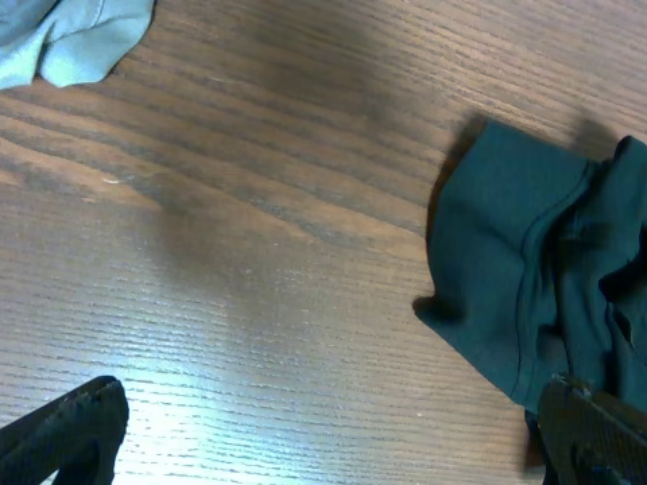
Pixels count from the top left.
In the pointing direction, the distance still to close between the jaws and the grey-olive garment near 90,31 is 140mm.
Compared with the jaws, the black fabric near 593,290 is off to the right.
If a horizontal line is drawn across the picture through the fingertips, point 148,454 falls below it.
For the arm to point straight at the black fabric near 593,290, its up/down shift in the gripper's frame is 60mm down.
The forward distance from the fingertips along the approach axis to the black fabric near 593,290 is 138mm.
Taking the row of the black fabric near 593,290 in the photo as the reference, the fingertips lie below it.
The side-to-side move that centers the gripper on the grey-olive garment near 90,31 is 107mm left.
